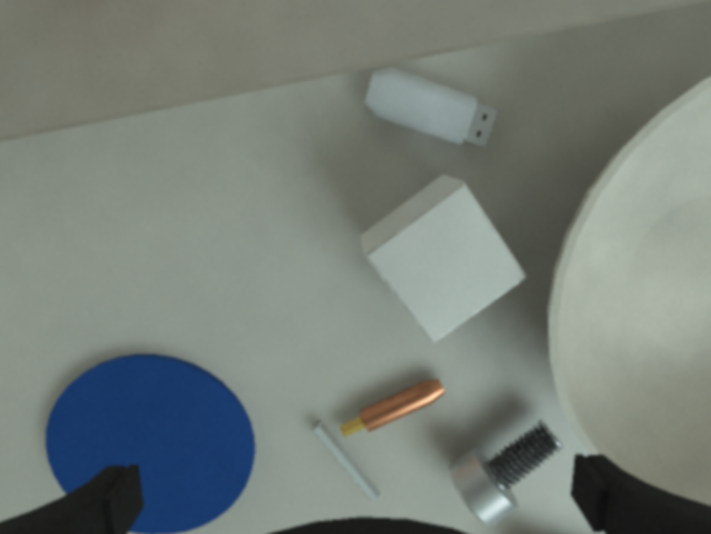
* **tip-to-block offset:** 0.028 m to the right, then 0.042 m up, then 0.062 m forward
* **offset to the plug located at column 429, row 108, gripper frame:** 0.026 m to the right, then 0.091 m up, then 0.091 m forward
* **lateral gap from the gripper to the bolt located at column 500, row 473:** 0.058 m to the right
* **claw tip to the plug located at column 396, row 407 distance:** 0.099 m
